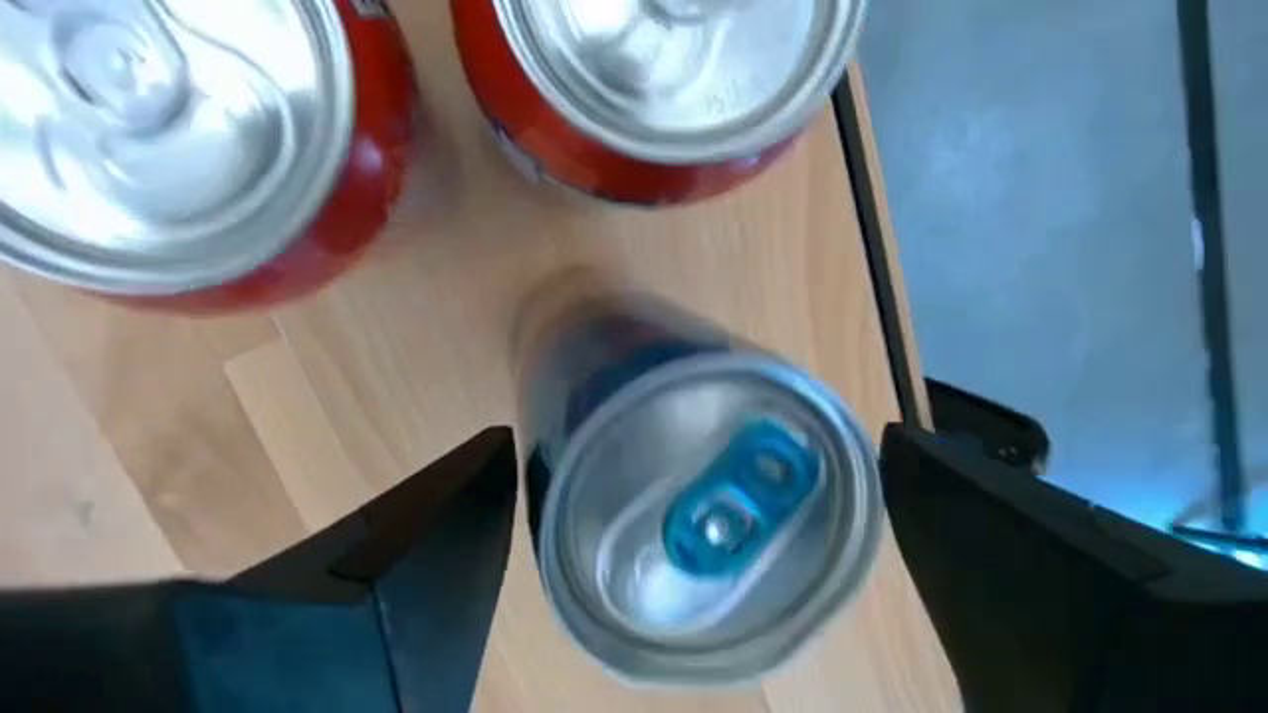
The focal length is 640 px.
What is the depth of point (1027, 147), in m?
1.210
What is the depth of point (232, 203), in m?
0.078
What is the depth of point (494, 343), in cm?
22.0
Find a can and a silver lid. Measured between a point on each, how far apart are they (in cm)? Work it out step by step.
Can: pixel (648, 98), depth ~ 8.6 cm
Silver lid: pixel (688, 80), depth ~ 8.6 cm
Gap across the image ~ 0.6 cm
Depth gap = 8.6 - 8.6 = 0.0 cm
Straight-line distance = sqrt(gap across the image**2 + depth gap**2) = sqrt(0.6**2 + 0.0**2) = 0.6 cm
